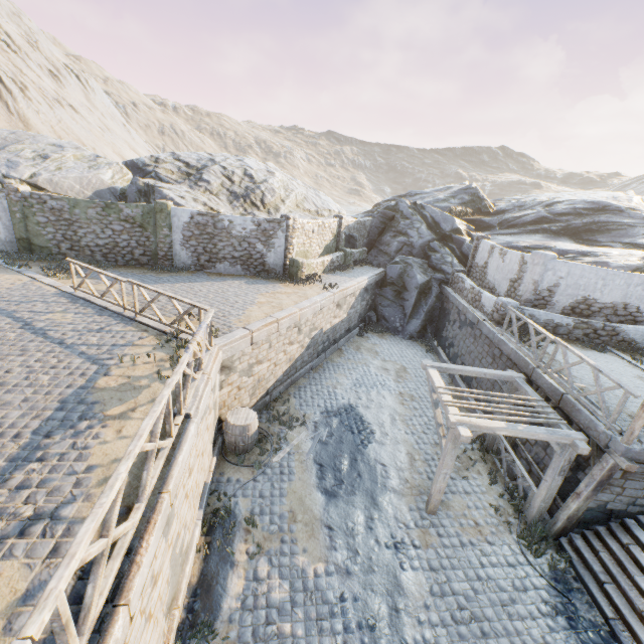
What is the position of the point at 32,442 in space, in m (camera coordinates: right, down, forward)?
(-4.90, 2.04, 5.45)

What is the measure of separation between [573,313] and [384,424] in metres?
9.19

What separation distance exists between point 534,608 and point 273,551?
5.79m

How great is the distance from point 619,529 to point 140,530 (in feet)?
34.9

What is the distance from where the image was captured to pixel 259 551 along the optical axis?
732 cm

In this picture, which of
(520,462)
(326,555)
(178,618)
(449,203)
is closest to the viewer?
(178,618)

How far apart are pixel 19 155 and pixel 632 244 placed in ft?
118

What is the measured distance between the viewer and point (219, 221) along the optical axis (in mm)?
15875

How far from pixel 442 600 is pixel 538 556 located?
2912mm

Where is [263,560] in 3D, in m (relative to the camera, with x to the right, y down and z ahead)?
(-1.32, 5.34, 7.20)

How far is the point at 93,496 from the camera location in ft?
15.4

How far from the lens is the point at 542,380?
9.95 m

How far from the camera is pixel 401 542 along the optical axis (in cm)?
794

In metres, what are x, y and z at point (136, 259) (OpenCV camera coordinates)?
(-9.27, -3.14, 16.08)

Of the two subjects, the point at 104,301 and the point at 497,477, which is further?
the point at 104,301

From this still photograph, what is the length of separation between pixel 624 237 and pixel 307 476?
26.2m

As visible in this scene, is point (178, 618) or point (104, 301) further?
point (104, 301)

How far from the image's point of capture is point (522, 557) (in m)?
7.93

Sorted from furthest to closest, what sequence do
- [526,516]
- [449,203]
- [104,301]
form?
[449,203], [104,301], [526,516]

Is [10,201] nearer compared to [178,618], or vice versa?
[178,618]

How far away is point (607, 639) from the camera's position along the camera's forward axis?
6.55m

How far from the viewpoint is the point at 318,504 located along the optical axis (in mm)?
8648

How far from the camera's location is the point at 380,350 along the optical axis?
18.0m
